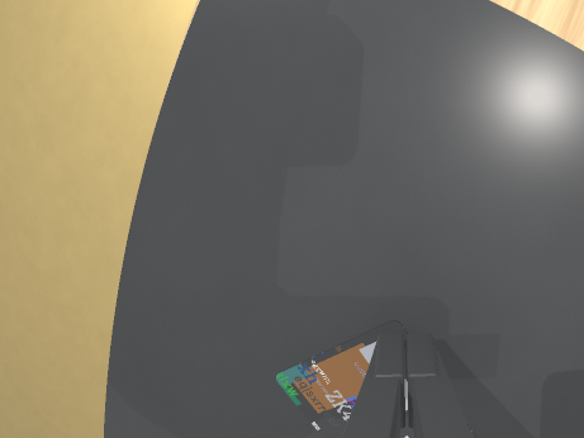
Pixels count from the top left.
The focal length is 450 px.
Q1. closest to cam between the point at x=81, y=37 and the point at x=437, y=55? Use a full sentence.
A1. Of the two, the point at x=81, y=37 and the point at x=437, y=55, the one nearest the camera is the point at x=437, y=55.

Q2. depth from camera for the point at x=186, y=150
Use a full sentence.
A2. The camera sees the point at x=186, y=150 at a depth of 15.0 cm.

Q3. Estimate depth: the point at x=345, y=269. Tell me briefly.
A3. The point at x=345, y=269 is at a depth of 14.6 cm.

Q4. What's the range from the camera to the point at x=542, y=380? Use a full sentence.
A4. In this image, the depth of the point at x=542, y=380 is roughly 13.8 cm.

Q5. How far away does the point at x=517, y=331 sit from the point where this was shot? Use a full sentence.
A5. The distance between the lens and the point at x=517, y=331 is 13.6 cm.

Q6. what depth is the point at x=205, y=177 at
Tell me briefly.
A6. The depth of the point at x=205, y=177 is 15.1 cm.

Q7. I need the actual distance from the point at x=517, y=331 to the point at x=186, y=150, not the on-screen one. Use a full sentence.
A7. The estimated distance from the point at x=186, y=150 to the point at x=517, y=331 is 12.8 cm.

